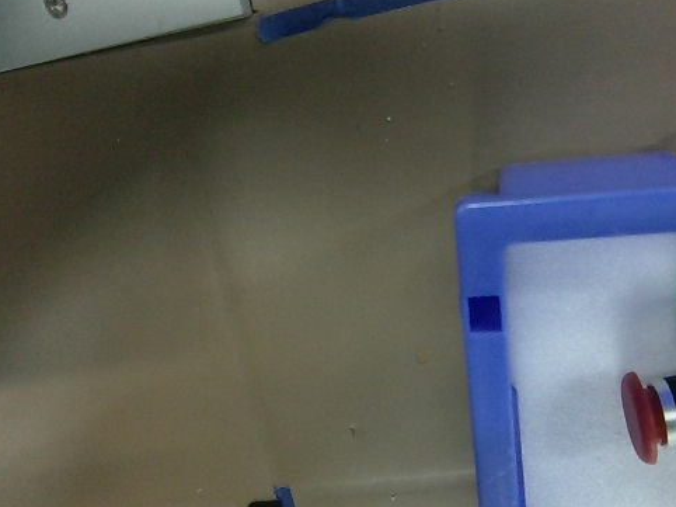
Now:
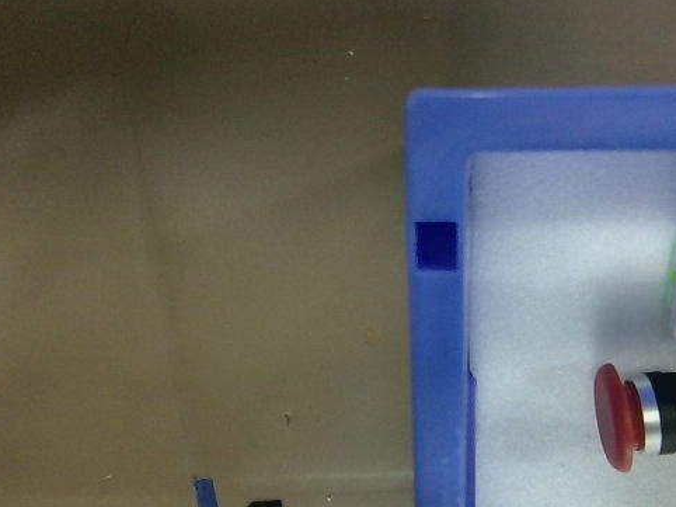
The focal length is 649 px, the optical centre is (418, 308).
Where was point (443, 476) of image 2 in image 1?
[501, 486]
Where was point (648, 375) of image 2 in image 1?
[667, 380]
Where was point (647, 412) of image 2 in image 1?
[667, 412]
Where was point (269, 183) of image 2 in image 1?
[325, 232]
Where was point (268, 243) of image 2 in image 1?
[327, 283]
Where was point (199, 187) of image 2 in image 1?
[264, 240]
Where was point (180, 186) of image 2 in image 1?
[248, 240]
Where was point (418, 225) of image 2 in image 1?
[470, 299]
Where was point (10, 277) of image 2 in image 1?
[107, 327]
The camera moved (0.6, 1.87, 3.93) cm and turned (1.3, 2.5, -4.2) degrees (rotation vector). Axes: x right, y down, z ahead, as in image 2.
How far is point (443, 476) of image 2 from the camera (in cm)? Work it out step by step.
In image 1: (501, 486)
Lens distortion: small
With the camera's turn undone = (501, 486) rotated by (-1.3, -2.5, 4.2) degrees = (459, 506)
Disparity in y = 506 - 476 = 30 px
Pixels from centre = 506 - 308 = 198 px
Depth = (focal length * move down - pixels from centre * move ahead) / disparity = (649 * 1.87 - 198 * 3.93) / 30 = (1213.63 - 778.14) / 30 = 435.49 / 30 = 14.5 cm
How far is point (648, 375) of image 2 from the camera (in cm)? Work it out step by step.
In image 1: (667, 380)
Lens distortion: small
With the camera's turn undone = (667, 380) rotated by (-1.3, -2.5, 4.2) degrees = (629, 411)
Disparity in y = 411 - 375 = 36 px
Pixels from centre = 411 - 308 = 103 px
Depth = (focal length * move down - pixels from centre * move ahead) / disparity = (649 * 1.87 - 103 * 3.93) / 36 = (1213.63 - 404.79) / 36 = 808.84 / 36 = 22.5 cm
